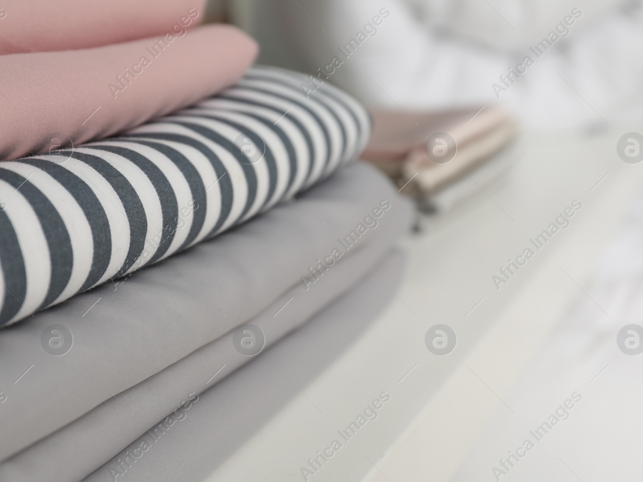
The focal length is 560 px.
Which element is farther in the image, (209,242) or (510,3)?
(510,3)

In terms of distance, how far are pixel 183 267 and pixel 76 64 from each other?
104mm

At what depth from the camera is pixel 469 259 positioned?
0.45m

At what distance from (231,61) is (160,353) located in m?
0.19

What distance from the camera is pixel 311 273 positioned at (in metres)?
0.32

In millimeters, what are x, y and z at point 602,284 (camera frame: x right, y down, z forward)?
(306, 47, 600)

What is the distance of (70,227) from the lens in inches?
8.2

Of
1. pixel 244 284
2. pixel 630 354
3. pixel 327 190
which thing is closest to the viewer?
pixel 244 284

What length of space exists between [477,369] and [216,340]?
6.9 inches

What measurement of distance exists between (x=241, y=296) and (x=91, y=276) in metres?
0.07

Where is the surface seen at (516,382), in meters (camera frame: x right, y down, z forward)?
(0.17, 0.12, 0.47)

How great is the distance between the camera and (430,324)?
38cm

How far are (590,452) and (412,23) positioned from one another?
51cm

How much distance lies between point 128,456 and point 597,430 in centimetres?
34

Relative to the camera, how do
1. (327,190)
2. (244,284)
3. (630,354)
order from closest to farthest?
(244,284) < (327,190) < (630,354)

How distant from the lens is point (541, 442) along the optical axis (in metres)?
0.40

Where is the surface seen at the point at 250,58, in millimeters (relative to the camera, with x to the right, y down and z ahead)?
(-45, -115, 359)

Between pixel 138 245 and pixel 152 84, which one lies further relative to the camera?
pixel 152 84

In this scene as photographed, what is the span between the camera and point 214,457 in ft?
0.85

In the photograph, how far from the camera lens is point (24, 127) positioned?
0.77 feet

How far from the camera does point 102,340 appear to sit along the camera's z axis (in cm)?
22

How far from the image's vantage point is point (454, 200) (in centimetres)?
49

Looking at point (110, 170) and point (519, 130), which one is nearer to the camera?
point (110, 170)
